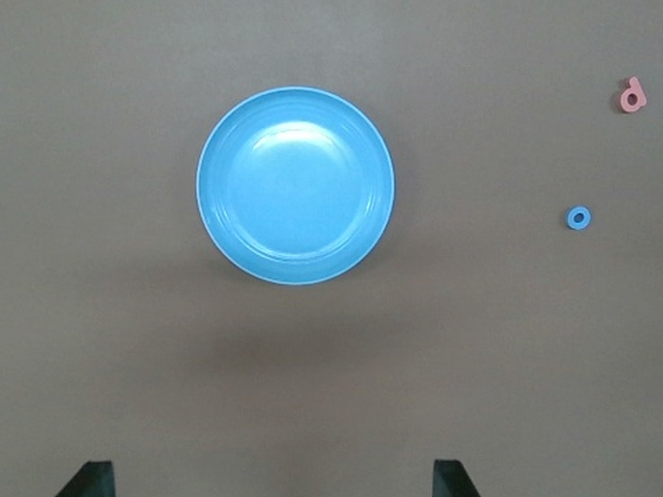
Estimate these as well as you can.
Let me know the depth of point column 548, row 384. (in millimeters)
Roughly 629 mm.
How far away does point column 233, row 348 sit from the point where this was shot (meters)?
Roughly 0.59 m.
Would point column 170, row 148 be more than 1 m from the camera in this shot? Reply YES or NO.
NO.
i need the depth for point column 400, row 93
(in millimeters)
Roughly 555 mm.
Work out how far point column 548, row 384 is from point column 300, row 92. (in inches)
Roughly 17 in.
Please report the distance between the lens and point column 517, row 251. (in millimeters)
Roughly 596 mm.
